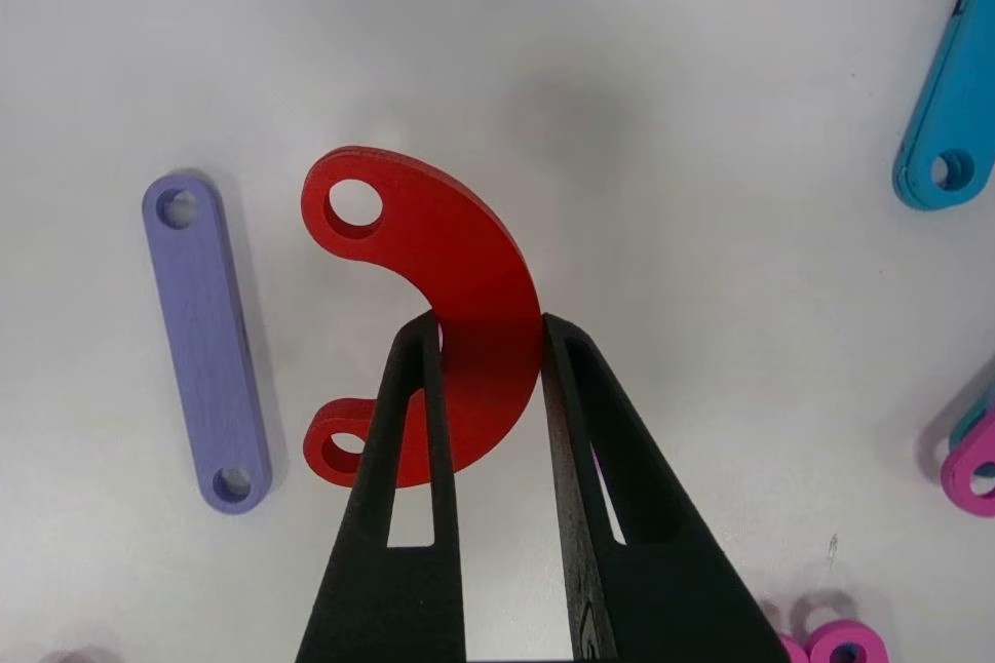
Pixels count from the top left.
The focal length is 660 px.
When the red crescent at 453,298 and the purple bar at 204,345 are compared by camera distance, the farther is the purple bar.
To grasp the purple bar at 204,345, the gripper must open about 2.0cm.
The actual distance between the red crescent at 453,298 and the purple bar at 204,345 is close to 7.9cm.
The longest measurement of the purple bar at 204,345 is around 8.8cm.
